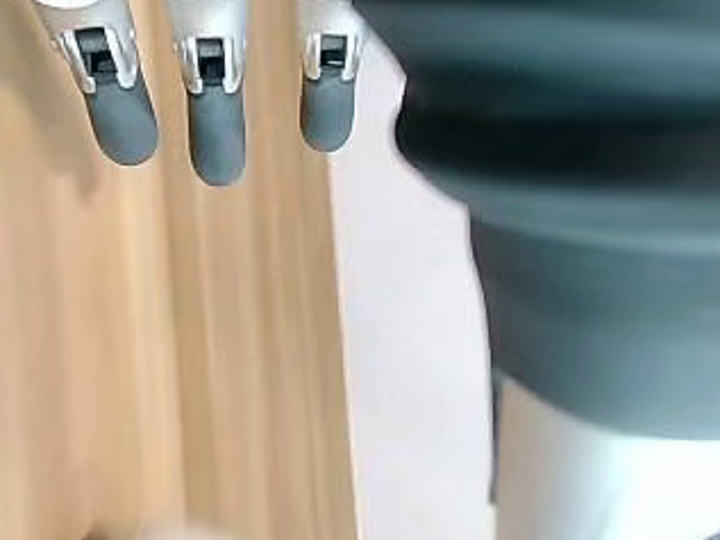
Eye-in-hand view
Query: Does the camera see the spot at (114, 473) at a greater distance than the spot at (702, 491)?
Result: yes
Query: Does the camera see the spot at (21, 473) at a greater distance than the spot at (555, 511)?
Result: yes
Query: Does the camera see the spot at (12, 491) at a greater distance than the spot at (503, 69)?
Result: yes
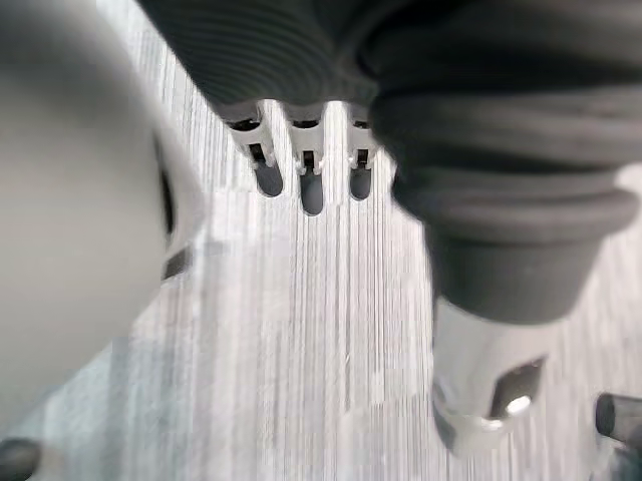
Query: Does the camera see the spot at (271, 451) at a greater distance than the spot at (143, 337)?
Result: yes
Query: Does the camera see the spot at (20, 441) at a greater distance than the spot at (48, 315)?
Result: yes
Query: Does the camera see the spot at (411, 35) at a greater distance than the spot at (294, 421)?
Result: no
